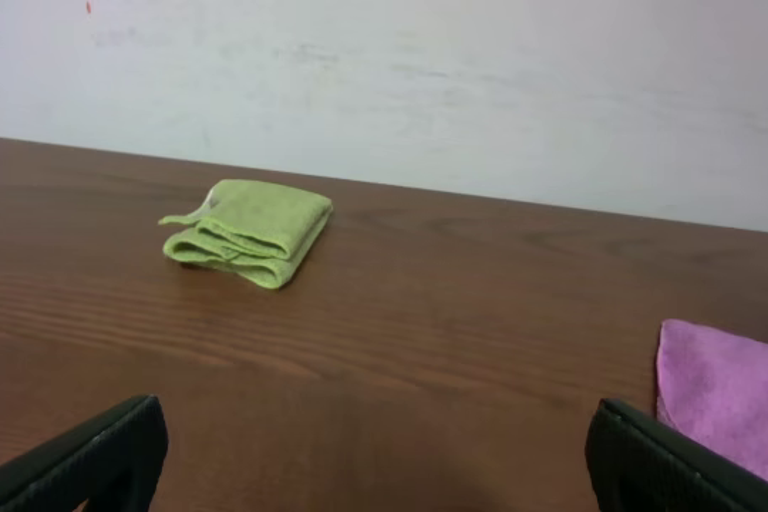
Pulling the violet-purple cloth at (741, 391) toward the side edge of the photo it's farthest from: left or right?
left
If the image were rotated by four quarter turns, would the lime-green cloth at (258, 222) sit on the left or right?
left
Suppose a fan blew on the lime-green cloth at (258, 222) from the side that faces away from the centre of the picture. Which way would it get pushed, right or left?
right
